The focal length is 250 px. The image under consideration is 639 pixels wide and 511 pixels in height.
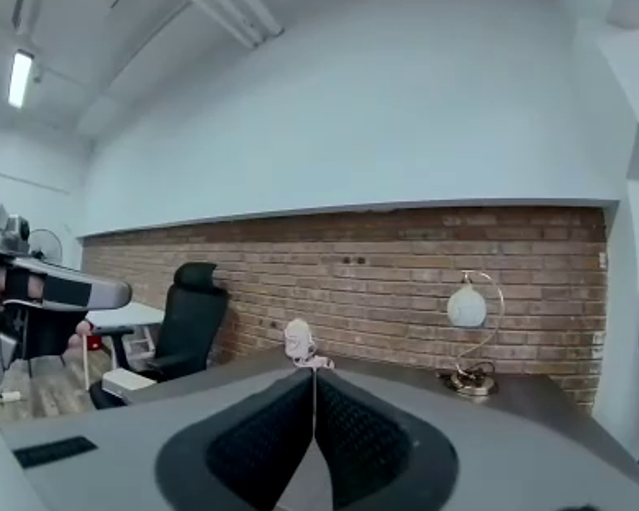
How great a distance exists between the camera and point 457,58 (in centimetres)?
85.9

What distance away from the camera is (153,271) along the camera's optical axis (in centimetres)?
188.8

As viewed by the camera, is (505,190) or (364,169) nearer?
(505,190)

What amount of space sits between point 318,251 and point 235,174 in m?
0.675

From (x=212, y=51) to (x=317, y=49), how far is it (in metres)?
1.261

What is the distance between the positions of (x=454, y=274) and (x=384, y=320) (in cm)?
35.1

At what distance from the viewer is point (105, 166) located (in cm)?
257.0

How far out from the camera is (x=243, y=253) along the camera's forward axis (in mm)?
1432

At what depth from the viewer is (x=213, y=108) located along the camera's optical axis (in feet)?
5.115

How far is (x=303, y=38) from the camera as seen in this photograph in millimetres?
1285

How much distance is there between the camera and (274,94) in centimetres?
131.2

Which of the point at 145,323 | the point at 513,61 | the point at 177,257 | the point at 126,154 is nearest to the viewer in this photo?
the point at 513,61

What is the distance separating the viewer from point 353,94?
1077 mm

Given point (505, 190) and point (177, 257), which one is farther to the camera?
point (177, 257)

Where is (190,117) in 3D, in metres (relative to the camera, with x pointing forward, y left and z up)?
(1.685, 1.030, 1.102)

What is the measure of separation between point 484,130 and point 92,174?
15.254 feet

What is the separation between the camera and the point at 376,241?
1091 millimetres

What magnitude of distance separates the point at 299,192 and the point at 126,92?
3019mm

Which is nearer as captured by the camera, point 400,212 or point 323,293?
point 400,212

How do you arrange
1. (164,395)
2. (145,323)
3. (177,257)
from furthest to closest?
(177,257), (145,323), (164,395)

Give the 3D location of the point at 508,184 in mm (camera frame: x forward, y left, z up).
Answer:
(749, -686, 254)

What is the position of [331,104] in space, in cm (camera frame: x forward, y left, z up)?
(112.3, -6.2, 76.3)

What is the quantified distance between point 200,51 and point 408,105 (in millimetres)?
2157
